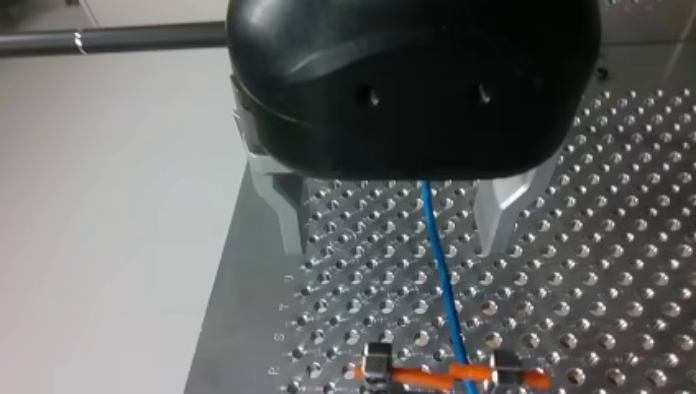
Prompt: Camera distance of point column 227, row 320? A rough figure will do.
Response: around 0.31 m

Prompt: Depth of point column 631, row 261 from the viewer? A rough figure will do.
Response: around 0.30 m

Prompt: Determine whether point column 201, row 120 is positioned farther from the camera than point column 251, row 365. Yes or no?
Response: yes

